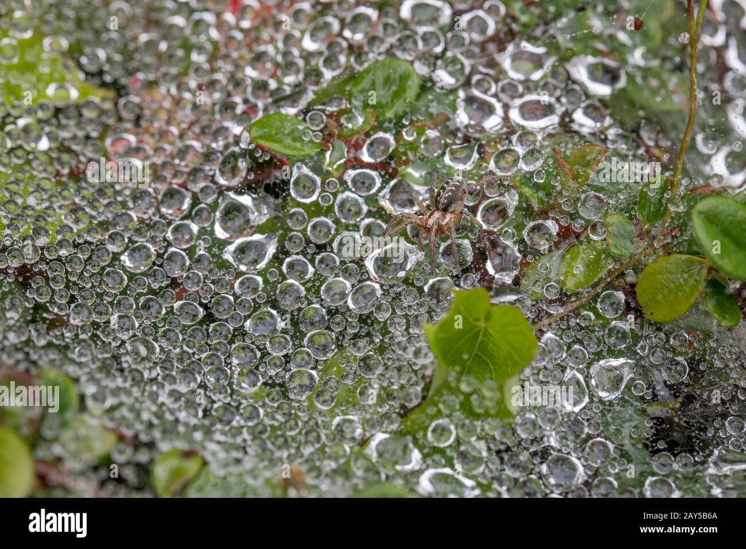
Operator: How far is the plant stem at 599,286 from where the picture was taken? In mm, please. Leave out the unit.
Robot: 92
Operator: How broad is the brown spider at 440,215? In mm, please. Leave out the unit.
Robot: 15
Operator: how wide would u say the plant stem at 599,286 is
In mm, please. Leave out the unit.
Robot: 1
